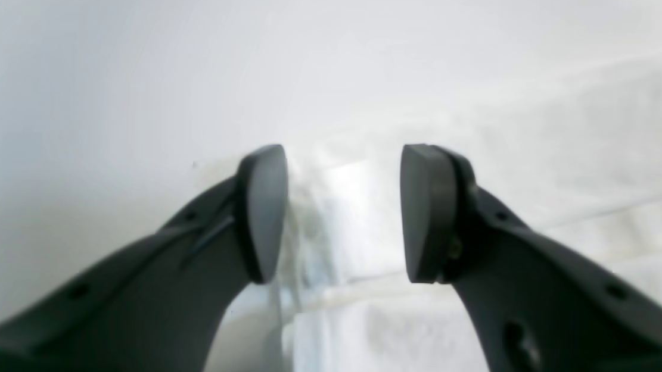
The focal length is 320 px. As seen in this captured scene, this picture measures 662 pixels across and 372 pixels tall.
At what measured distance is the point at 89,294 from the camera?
0.059 m

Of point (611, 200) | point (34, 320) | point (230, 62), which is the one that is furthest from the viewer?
point (230, 62)

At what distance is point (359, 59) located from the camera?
188 mm

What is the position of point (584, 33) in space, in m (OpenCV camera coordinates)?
(0.138, -0.083, 0.166)

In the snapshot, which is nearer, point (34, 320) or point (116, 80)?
point (34, 320)

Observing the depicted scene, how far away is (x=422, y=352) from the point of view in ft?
0.531

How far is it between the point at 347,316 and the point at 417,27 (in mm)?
166

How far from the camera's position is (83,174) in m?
0.218

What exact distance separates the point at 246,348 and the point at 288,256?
0.055 m

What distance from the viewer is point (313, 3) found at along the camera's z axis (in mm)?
198

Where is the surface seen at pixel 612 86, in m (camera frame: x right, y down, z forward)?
(0.149, -0.053, 0.160)

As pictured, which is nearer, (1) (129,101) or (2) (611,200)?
(2) (611,200)

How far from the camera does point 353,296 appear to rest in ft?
0.565

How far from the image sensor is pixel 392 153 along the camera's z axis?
17.7 cm

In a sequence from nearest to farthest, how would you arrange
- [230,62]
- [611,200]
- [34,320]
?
1. [34,320]
2. [611,200]
3. [230,62]

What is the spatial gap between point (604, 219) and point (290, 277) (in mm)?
166

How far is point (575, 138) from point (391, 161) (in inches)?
3.79

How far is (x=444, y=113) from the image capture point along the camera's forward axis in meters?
0.174

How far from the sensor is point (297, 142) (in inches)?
7.43

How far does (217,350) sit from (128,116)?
156mm

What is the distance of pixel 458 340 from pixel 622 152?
0.128 meters

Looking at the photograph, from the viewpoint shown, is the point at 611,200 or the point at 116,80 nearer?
the point at 611,200

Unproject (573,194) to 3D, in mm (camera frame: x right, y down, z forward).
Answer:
(124, 4, 157)
